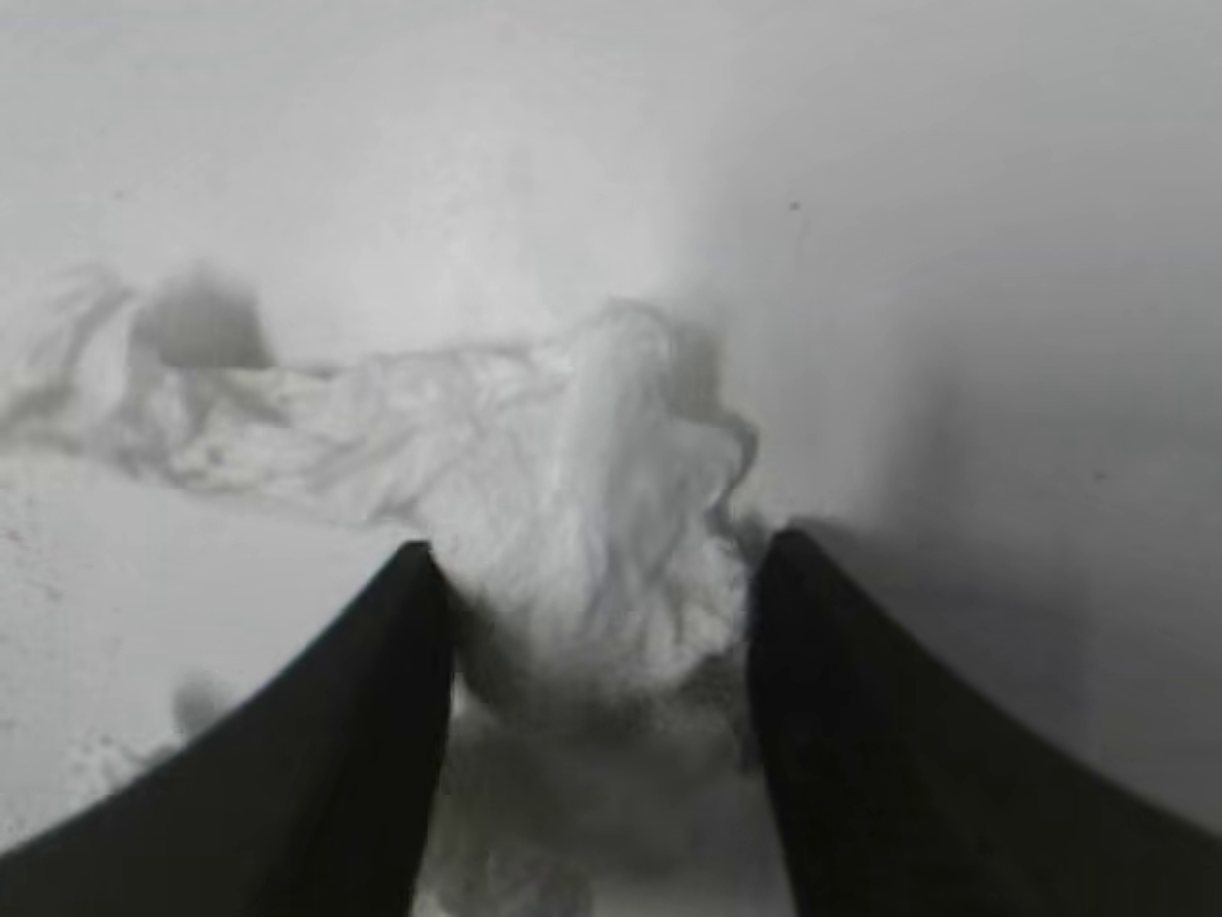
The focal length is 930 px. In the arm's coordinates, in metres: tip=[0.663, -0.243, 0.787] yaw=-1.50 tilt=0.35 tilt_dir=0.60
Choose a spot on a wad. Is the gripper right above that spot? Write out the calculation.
Wad: pixel (573, 497)
Where the gripper would land: (606, 620)
Gap right in the image ≈ -0.002 m
Gap up in the image ≈ 0.018 m
Image right, in the arm's axes = (cos(yaw), sin(yaw)) = (cos(-1.50), sin(-1.50)) = (0.071, -0.997)
Image up, in the arm's axes = (-sin(yaw), cos(yaw)) = (0.997, 0.071)
Move = gap right * image right + gap up * image up = -0.002 * (0.071, -0.997) + 0.018 * (0.997, 0.071) = (0.018, 0.003) m
Target = tip + move = (0.663, -0.243) + (0.018, 0.003) = (0.681, -0.240) m
Length of the move = sqrt(0.018^2 + 0.003^2) = 0.018 m
Lined up (within 0.02 m)? 0.018 < 0.02, so yes
